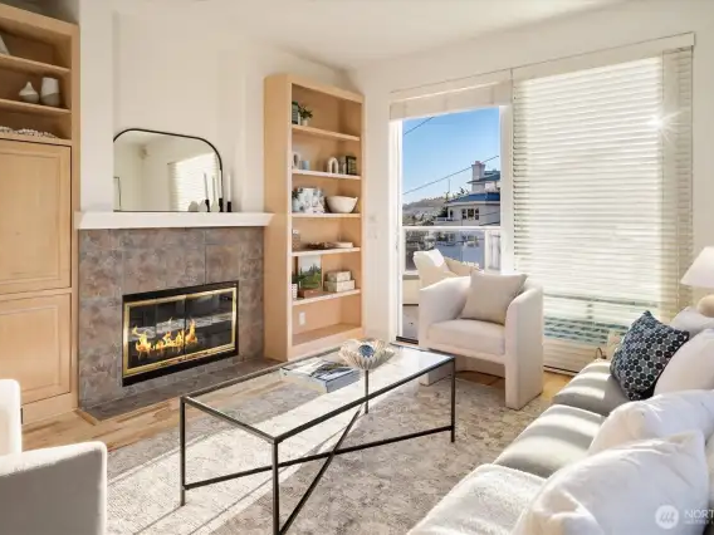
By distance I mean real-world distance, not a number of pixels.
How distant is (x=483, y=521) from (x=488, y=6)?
11.3ft

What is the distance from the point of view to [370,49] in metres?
4.55

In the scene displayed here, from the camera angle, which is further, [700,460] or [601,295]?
[601,295]

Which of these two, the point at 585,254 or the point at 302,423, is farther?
the point at 585,254

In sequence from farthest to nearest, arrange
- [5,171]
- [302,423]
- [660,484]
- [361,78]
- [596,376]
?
[361,78]
[5,171]
[596,376]
[302,423]
[660,484]

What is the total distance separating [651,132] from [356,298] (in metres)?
2.99

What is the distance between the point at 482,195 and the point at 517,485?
11.3 feet

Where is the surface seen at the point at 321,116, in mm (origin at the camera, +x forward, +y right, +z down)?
(5072, -355, -1509)

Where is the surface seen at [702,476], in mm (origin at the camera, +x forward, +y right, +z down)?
(923, 637, 386)

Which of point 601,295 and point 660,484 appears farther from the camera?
point 601,295

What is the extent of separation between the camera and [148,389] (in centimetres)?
366

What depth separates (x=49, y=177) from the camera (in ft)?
10.3

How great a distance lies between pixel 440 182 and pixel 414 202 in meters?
0.33

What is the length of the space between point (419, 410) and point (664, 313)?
1.90 metres

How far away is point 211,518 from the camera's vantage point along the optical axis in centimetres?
209

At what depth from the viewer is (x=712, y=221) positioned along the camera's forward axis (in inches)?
130

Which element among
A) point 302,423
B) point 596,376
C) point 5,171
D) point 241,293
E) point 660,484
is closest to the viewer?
point 660,484

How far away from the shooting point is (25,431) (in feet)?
9.85

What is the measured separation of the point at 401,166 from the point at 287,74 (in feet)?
4.63

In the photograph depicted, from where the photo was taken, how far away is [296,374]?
2543 mm

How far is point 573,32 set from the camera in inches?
149

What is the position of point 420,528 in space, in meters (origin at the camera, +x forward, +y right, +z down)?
(1.29, 0.16, 0.66)

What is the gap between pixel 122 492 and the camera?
7.49 ft
